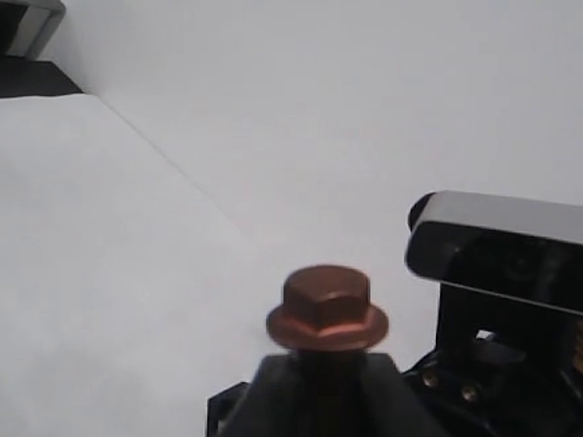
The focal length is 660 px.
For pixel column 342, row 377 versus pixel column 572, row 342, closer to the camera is pixel column 342, row 377.
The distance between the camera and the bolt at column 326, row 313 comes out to 10.2 cm.
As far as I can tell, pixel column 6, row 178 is 58.7 cm from the camera.
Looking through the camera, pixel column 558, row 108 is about 61.2 cm away.
